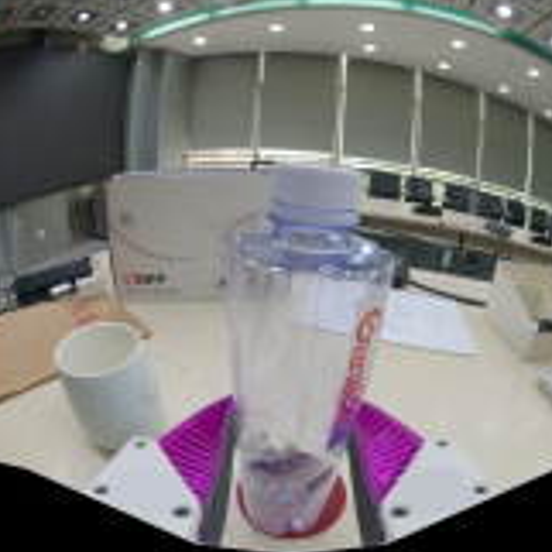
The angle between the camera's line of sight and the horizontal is 22°.
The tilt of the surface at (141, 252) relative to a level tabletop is 89°.
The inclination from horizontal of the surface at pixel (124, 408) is 86°.
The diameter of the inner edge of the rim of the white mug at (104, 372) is 7.8 cm.
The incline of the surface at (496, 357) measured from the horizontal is 0°.
